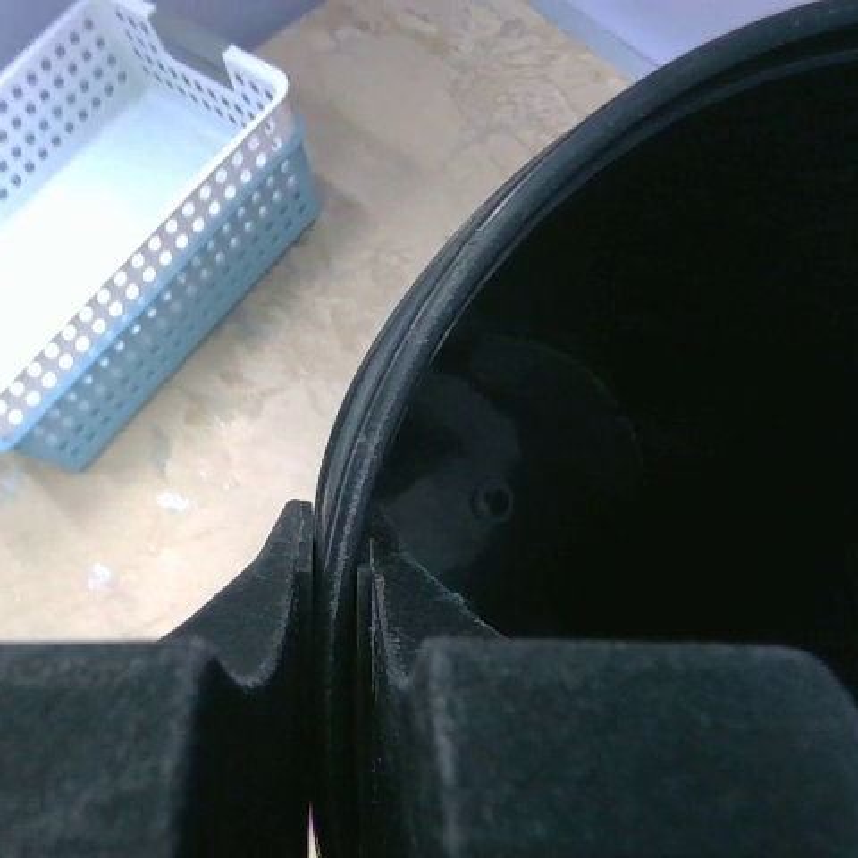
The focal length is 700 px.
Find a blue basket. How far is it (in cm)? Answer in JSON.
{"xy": [199, 290], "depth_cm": 47.7}
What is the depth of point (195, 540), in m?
0.468
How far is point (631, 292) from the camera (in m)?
0.182
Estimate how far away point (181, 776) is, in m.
0.033
